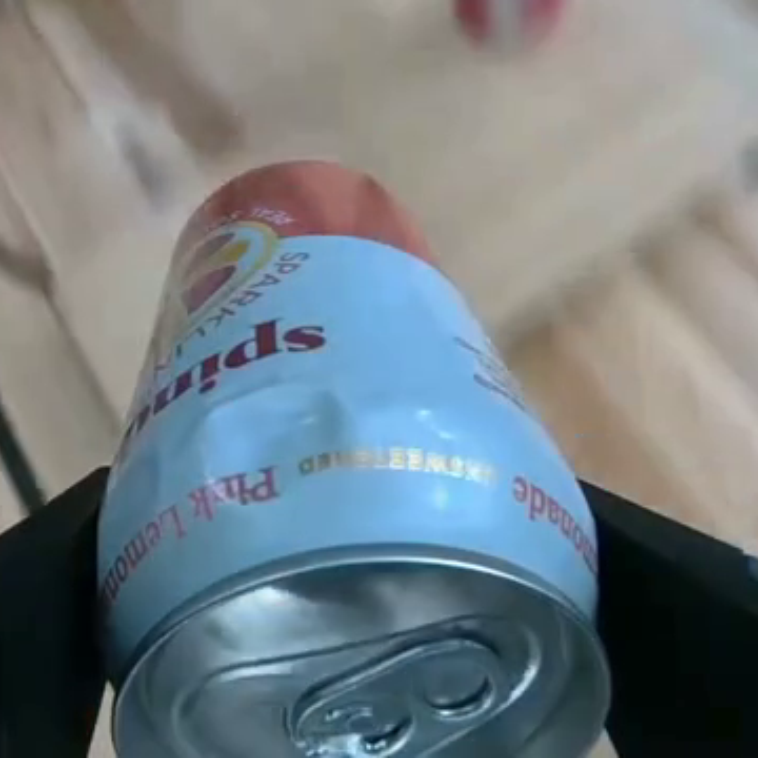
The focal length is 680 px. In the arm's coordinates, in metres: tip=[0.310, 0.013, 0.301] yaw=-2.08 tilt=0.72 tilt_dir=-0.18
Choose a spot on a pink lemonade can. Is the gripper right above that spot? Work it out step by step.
Pink lemonade can: pixel (348, 485)
Where the gripper would land: (352, 495)
Gap right in the picture: about 0.007 m
Gap up in the picture: about -0.006 m
Picture right, in the arm's axes = (cos(yaw), sin(yaw)) = (cos(-2.08), sin(-2.08)) = (-0.487, -0.873)
Picture up, in the arm's axes = (-sin(yaw), cos(yaw)) = (0.873, -0.487)
Move = gap right * picture right + gap up * picture up = 0.007 * (-0.487, -0.873) + (-0.006) * (0.873, -0.487) = (-0.009, -0.003) m
Goal = tip + move = (0.310, 0.013) + (-0.009, -0.003) = (0.301, 0.010) m
Distance to move = sqrt((-0.009)^2 + (-0.003)^2) = 0.009 m
Lined up (within 0.02 m)? 0.009 < 0.02, so yes
